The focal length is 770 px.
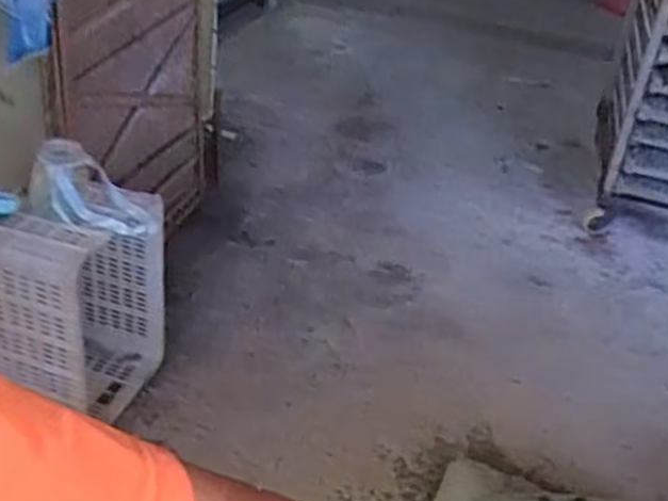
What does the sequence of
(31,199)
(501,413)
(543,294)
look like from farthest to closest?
(543,294)
(501,413)
(31,199)

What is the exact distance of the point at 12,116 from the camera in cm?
154.0

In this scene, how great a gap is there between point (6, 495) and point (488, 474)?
5.290 feet

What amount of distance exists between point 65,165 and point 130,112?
0.504m

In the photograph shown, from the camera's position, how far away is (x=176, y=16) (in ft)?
6.222

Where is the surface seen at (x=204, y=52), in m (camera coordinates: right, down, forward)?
(-0.375, -0.570, 2.196)

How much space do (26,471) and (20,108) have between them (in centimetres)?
144.5

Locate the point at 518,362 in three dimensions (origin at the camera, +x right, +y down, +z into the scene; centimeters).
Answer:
(52.2, 31.8, 219.3)

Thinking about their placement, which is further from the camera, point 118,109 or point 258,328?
point 258,328

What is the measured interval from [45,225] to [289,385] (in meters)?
0.815

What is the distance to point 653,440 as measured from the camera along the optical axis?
2008mm

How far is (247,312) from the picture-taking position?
2162 millimetres

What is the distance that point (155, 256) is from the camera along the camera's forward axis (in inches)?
68.61

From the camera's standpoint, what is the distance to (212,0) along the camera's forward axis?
216.9 centimetres

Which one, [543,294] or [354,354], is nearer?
[354,354]

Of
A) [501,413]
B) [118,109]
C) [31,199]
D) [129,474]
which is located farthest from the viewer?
[501,413]

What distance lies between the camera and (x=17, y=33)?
4.694ft

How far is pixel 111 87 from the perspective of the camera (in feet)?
5.883

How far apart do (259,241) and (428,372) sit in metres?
0.701

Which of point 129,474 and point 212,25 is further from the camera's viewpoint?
point 212,25

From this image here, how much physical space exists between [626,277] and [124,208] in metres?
1.928

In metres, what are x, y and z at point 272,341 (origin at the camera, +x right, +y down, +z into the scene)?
(-0.170, 0.249, 2.108)

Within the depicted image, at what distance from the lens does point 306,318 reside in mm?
2209
